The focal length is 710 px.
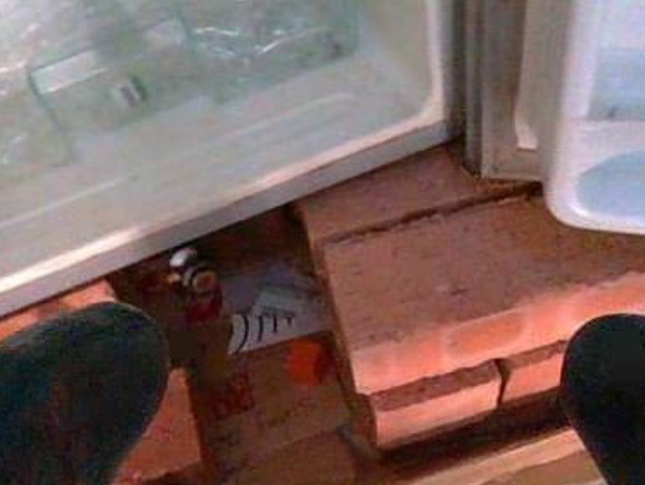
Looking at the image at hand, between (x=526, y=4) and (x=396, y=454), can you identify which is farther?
(x=396, y=454)

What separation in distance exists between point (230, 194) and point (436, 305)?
0.481 feet

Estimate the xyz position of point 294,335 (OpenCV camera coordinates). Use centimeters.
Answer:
(-2.6, 8.5, 64.5)

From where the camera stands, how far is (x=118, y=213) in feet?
1.496

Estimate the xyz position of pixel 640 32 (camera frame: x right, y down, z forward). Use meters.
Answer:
(0.118, -0.077, 0.271)

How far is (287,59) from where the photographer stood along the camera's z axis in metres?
0.501

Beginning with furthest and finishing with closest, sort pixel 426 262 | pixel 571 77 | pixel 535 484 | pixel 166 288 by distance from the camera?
1. pixel 166 288
2. pixel 535 484
3. pixel 426 262
4. pixel 571 77

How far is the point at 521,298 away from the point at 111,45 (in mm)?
300

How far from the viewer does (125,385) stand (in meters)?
0.090

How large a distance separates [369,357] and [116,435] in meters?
0.347

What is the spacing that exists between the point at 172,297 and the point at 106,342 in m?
0.621

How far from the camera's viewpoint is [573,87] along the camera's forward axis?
11.54 inches

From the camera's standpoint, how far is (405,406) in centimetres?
46.3

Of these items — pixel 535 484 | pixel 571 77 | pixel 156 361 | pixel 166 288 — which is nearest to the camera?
pixel 156 361

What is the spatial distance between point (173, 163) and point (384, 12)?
0.167m

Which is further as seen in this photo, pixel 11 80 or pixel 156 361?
pixel 11 80

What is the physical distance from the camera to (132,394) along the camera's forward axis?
92 mm

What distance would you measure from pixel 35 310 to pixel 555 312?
0.341m

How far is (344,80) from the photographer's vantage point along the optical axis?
49.2cm

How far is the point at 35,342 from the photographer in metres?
0.076

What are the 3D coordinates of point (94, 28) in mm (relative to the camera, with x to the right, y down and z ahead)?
(-142, -132, 451)

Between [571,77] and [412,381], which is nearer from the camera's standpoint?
[571,77]

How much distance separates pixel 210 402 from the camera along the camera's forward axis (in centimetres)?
61.7
